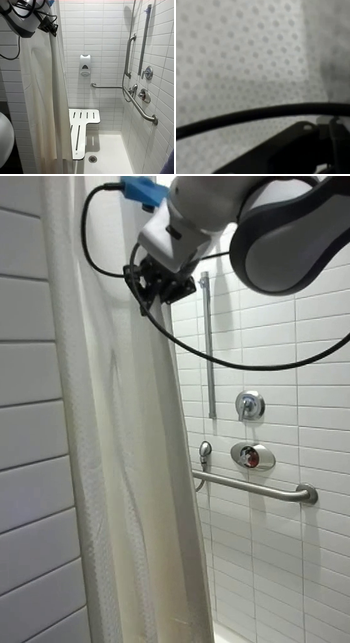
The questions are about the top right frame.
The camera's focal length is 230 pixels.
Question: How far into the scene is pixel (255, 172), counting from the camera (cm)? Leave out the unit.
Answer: 8.9

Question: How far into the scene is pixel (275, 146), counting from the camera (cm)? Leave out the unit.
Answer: 10.3

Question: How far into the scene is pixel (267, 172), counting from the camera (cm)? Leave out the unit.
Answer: 8.9

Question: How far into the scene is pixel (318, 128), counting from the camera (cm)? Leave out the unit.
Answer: 12.1

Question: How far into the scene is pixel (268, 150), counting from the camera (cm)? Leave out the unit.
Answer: 10.0

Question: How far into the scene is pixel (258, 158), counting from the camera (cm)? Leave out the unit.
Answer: 9.6

